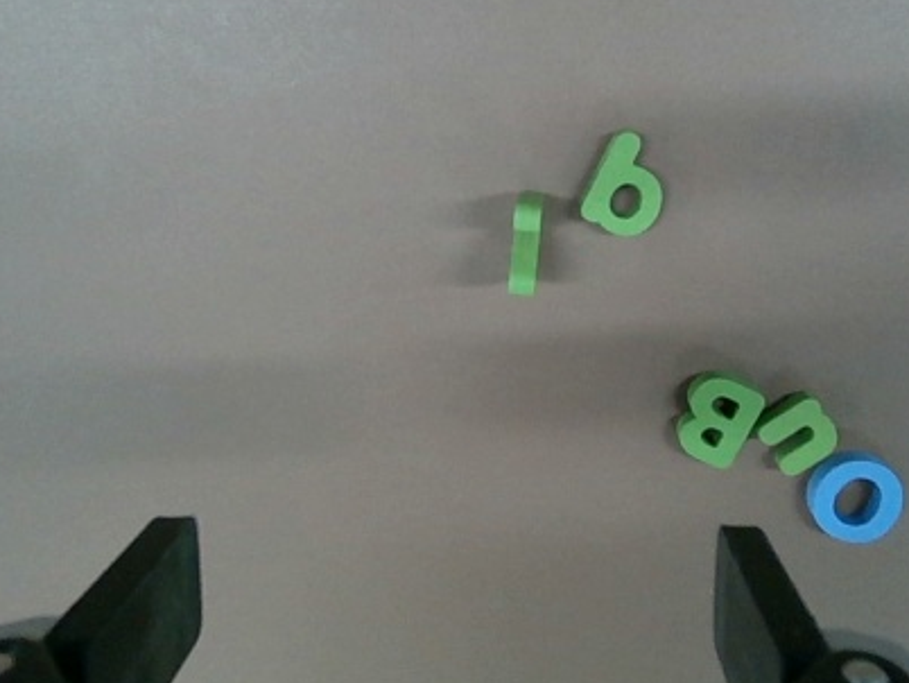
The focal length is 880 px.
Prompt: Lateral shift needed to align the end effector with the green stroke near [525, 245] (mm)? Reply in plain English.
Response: Seen from the wrist camera, the green stroke near [525, 245] is offset from the fingertips by 14 mm right.

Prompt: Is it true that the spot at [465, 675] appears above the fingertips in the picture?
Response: No.

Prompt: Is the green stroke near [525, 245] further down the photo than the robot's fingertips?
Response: No.

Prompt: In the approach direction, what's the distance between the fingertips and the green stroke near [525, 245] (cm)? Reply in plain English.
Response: Looking down the gripper's axis, the fingertips are behind the green stroke near [525, 245] by 12.9 cm.

